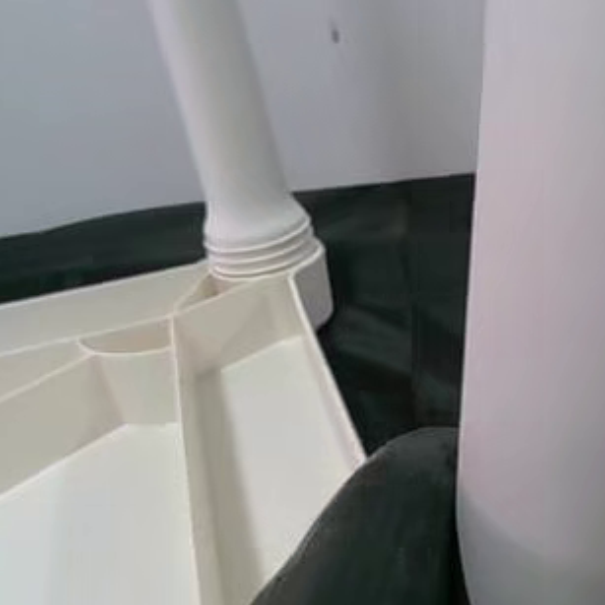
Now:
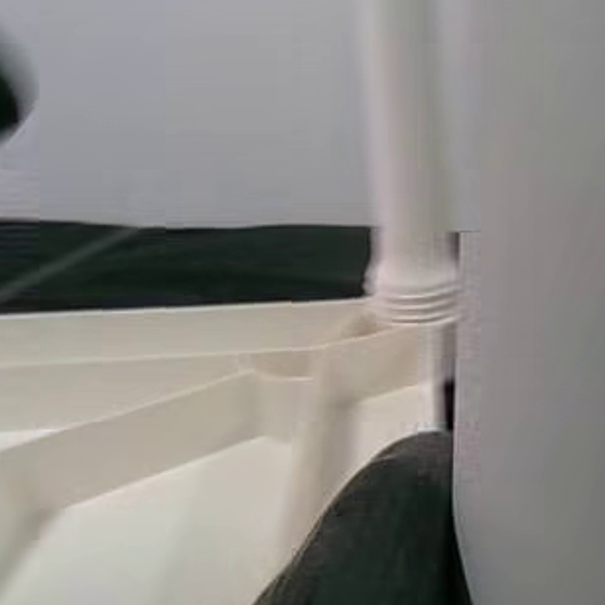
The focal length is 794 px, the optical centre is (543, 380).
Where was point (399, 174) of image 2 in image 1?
[219, 110]
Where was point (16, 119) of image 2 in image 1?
out of view
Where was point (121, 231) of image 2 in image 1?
out of view
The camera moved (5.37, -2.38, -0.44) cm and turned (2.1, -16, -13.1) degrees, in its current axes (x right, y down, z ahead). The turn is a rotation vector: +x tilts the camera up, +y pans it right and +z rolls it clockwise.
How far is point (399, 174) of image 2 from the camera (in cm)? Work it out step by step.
In image 1: (219, 110)
Lens distortion: small
With the camera's turn undone = (219, 110) rotated by (-2.1, 16, 13.1) degrees = (517, 120)
Shift in x = 517 - 399 = 118 px
Pixels from centre = 517 - 543 = -26 px
Depth = (focal length × move right - pixels from centre × move ahead) / shift = (794 × 5.37 - (-26) × (-0.44)) / 118 = (4263.78 - 11.44) / 118 = 4252.34 / 118 = 36.0 cm
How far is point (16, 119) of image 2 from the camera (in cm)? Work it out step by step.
In image 1: out of view, so can't triangulate
Estimated depth ≈ 11.5 cm
